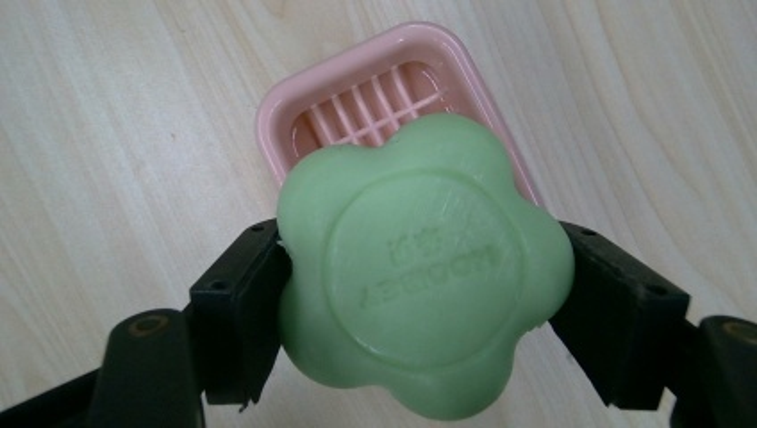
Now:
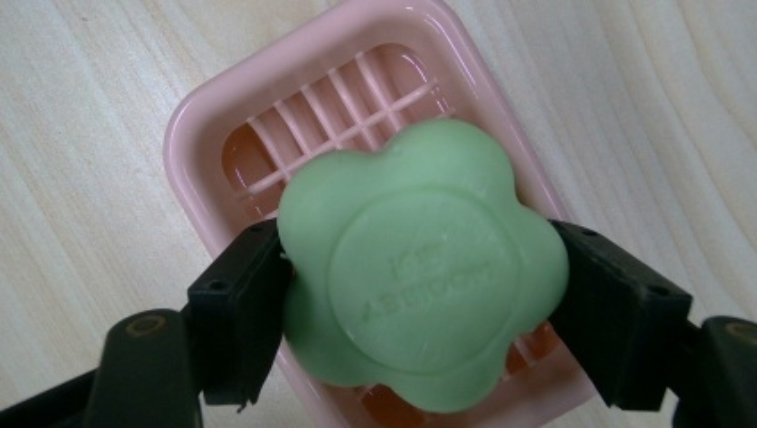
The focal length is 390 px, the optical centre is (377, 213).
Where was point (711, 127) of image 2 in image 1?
[637, 140]
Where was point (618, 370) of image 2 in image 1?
on the gripper
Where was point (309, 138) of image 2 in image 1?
[351, 125]
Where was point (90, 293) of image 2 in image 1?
[162, 240]
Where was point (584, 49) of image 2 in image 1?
[548, 78]
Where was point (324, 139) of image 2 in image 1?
[363, 125]
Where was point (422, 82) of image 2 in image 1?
[434, 91]
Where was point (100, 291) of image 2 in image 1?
[171, 239]
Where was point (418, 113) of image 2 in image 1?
[430, 111]
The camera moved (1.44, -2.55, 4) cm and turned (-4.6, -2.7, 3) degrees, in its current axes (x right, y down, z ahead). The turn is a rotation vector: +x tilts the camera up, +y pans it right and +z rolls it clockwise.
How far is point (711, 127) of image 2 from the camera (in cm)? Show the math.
Same point in image 1: (637, 140)
Lens distortion: small
Corrected for the turn = (637, 140) rotated by (4.6, 2.7, -3) degrees = (665, 89)
Shift in x = 665 - 711 = -46 px
Pixels from centre = 665 - 377 = 288 px
Depth = (focal length × move right - pixels from centre × move ahead) / shift = (390 × 1.44 - 288 × 4) / (-46) = (561.6 - 1152) / (-46) = -590.4 / (-46) = 12.8 cm
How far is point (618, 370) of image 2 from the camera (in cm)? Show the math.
Same point in image 1: it moves with the camera, so can't triangulate
Depth ≈ 6.9 cm
